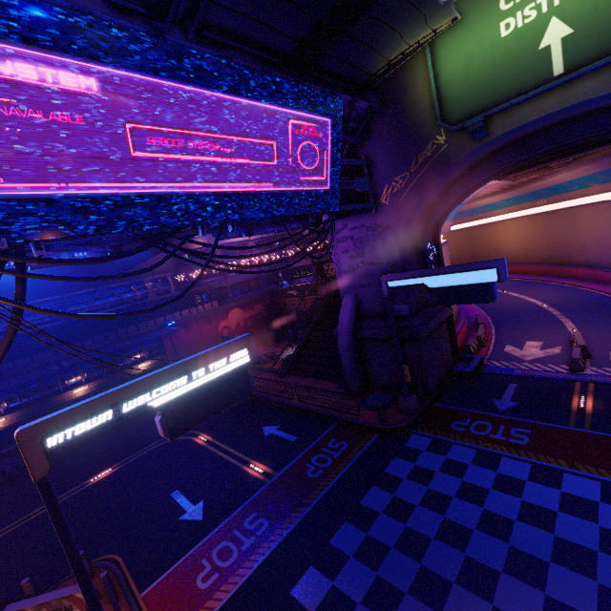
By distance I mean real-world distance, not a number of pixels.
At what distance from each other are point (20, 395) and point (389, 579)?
1084 inches

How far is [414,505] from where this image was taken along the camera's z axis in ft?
35.1

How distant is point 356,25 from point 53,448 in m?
13.7

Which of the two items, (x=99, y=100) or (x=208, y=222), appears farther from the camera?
(x=208, y=222)

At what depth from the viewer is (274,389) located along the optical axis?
75.2 feet

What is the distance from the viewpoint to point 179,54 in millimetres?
7637

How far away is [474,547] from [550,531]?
221cm

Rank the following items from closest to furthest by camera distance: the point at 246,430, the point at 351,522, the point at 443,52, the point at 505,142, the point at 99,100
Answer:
the point at 99,100
the point at 351,522
the point at 443,52
the point at 505,142
the point at 246,430

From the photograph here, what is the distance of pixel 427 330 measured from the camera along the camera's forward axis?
16547 mm

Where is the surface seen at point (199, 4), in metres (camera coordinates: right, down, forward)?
(-2.61, -7.38, 7.48)

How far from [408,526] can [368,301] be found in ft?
37.5

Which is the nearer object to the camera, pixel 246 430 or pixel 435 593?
pixel 435 593

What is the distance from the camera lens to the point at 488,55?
1126 cm

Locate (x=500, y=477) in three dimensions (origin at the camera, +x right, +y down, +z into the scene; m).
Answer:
(7.01, 6.19, 10.97)

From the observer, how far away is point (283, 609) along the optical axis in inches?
333

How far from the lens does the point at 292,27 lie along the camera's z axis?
9008mm

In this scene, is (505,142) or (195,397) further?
(505,142)

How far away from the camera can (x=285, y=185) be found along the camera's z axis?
11.2 m

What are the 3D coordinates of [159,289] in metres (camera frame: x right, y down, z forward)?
(-13.90, -1.50, 29.17)

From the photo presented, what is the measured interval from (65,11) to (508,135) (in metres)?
14.5

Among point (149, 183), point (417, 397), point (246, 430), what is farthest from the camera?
point (246, 430)

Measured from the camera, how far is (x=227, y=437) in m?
18.1

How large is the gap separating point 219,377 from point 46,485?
3.84 metres
